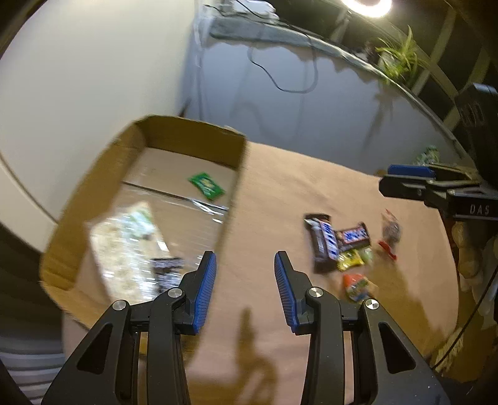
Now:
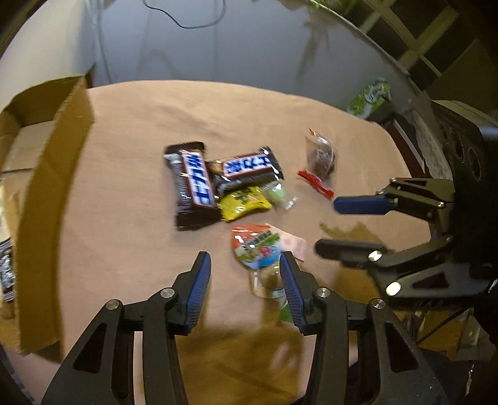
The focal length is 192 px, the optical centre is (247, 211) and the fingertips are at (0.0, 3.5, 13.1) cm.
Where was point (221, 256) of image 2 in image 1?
[335, 291]
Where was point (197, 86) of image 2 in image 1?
[313, 163]
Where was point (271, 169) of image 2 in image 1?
[367, 240]
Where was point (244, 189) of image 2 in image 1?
[351, 251]
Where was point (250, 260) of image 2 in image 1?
[353, 295]
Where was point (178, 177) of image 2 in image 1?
[319, 238]
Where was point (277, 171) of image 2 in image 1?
[369, 240]
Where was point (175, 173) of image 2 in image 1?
[316, 235]
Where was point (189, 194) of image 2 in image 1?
[325, 251]
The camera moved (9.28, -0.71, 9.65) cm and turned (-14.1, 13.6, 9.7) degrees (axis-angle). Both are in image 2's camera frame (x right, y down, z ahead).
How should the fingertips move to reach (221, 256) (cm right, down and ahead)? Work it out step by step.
In image 1: (335, 291)
Lens distortion: too large to triangulate
Depth ~ 15.7 cm
Right of the camera = (x - centre x) * depth / focal length = (221 - 247) * 15.7 / 192 = -2.1 cm
Down from the camera = (y - centre y) * depth / focal length = (256 - 211) * 15.7 / 192 = 3.7 cm
Offset = (right, down, depth) - fingertips = (-2.1, 3.7, 15.7) - (0.0, 3.5, 13.1) = (-2.1, 0.2, 2.6) cm
Between the fingers? no
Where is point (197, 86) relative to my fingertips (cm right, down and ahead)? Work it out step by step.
In image 1: (313, 163)
Lens distortion: too large to triangulate
Depth ~ 22.4 cm
Right of the camera ~ -7.1 cm
Down from the camera ~ -17.7 cm
Offset = (right, down, depth) - fingertips = (-7.1, -17.7, 22.4) - (0.0, 3.5, 13.1) = (-7.1, -21.2, 9.3) cm
Between the fingers? no
